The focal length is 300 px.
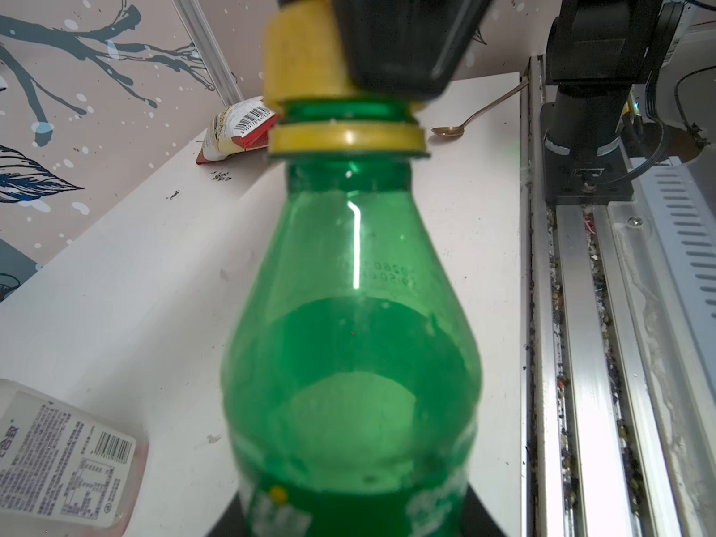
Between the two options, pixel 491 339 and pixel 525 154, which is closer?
pixel 491 339

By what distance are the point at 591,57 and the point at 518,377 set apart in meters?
0.261

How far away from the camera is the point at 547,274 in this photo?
0.268m

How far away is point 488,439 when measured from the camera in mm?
200

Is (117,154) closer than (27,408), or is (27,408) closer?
(27,408)

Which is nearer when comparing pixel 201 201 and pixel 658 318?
pixel 658 318

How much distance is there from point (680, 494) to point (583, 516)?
50mm

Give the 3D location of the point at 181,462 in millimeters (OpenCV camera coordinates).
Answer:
(-136, 140, 234)

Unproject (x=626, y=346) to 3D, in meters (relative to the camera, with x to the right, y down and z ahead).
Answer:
(0.189, 0.051, 0.216)

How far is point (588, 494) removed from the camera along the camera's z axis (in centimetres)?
17.3

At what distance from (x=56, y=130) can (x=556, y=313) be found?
80.0 centimetres

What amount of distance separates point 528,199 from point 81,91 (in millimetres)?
780

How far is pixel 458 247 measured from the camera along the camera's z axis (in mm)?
310

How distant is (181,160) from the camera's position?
2.147ft

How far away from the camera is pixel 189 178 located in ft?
1.905

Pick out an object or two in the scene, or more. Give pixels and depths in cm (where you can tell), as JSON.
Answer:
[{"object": "spoon", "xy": [476, 116], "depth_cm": 46.3}, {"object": "orange-yellow cap", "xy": [300, 51]}, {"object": "yellow ring", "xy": [348, 139]}]

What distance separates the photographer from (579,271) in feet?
0.858

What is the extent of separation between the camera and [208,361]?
11.41 inches
